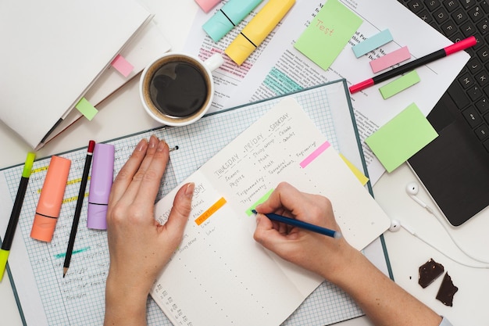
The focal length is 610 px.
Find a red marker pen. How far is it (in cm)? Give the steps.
Location: (415, 64)
Opposite edges: (349, 89), (476, 41)
Size in the image = √((476 - 349)² + (89 - 41)²) = 136 px
Real size ≈ 16.8 cm
Distance = focal length · real size / size in the image = 610 · 16.8 / 136 = 75.4 cm
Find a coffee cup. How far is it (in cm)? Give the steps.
Location: (178, 87)
Opposite edges: (144, 109), (223, 59)
Size in the image = √((223 - 144)² + (109 - 59)²) = 93 px
Real size ≈ 11.0 cm
Distance = focal length · real size / size in the image = 610 · 11.0 / 93 = 72.2 cm
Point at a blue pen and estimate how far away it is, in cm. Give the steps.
Location: (302, 225)
Opposite edges: (251, 210), (340, 236)
Size in the image = √((340 - 251)² + (236 - 210)²) = 93 px
Real size ≈ 10.4 cm
Distance = focal length · real size / size in the image = 610 · 10.4 / 93 = 68.2 cm
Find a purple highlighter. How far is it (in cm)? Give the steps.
Location: (100, 185)
Opposite edges: (95, 228), (105, 144)
Size in the image = √((105 - 95)² + (228 - 144)²) = 85 px
Real size ≈ 10.4 cm
Distance = focal length · real size / size in the image = 610 · 10.4 / 85 = 74.6 cm
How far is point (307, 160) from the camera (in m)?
0.745
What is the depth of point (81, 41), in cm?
70.9
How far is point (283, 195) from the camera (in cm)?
70.4
